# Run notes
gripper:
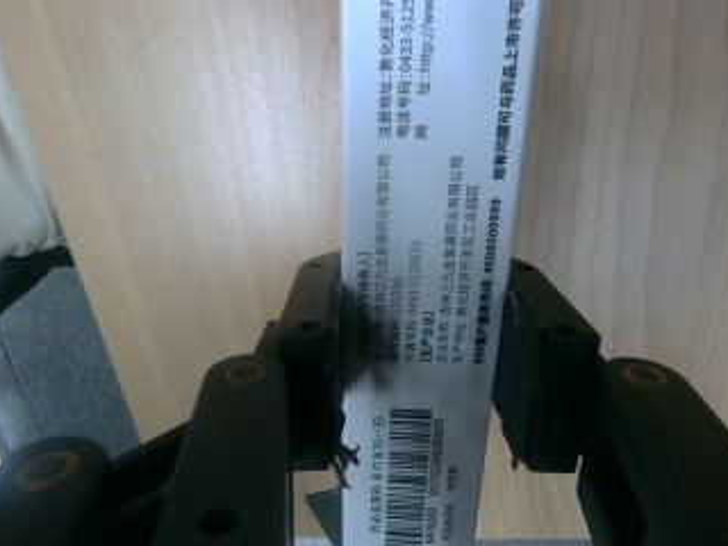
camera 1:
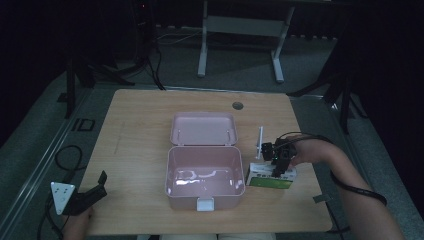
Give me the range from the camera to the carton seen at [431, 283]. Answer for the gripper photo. 3.5 inches
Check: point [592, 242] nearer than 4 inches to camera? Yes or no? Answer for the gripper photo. no
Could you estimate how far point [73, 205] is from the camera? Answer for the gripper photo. 8.0 inches
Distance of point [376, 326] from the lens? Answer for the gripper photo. 3.7 inches
